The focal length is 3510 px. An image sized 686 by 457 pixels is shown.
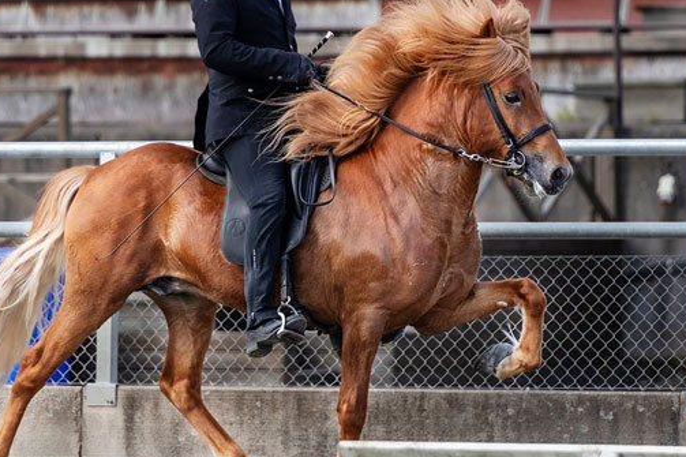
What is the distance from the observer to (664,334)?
22099 mm

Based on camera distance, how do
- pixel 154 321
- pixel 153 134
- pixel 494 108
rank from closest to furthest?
pixel 494 108 → pixel 154 321 → pixel 153 134

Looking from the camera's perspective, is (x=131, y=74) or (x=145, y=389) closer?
(x=145, y=389)

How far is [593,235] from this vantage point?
16.1 m

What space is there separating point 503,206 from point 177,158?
1279 cm

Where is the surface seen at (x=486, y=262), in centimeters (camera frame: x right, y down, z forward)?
(89, 21, 2189)

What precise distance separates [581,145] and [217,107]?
2.02 m

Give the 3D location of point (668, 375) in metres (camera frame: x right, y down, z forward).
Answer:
(1.93, 0.87, 20.74)

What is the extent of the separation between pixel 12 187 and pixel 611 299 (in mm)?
8120

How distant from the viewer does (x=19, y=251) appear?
51.0 ft

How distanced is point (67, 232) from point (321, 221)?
4.28 ft

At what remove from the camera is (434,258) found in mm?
14338

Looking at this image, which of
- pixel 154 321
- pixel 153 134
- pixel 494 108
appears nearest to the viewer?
pixel 494 108

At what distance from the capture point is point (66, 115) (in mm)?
27826

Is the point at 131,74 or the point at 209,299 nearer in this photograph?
the point at 209,299

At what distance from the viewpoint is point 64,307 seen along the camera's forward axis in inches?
599

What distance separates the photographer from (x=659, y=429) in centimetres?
1610

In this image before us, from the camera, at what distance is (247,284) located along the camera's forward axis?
1440cm

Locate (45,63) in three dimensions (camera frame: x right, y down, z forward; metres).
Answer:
(-2.78, -1.54, 32.77)

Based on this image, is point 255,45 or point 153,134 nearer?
point 255,45

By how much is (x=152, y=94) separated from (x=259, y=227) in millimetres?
17938

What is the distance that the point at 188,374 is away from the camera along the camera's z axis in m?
15.5

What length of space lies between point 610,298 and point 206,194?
7187 mm
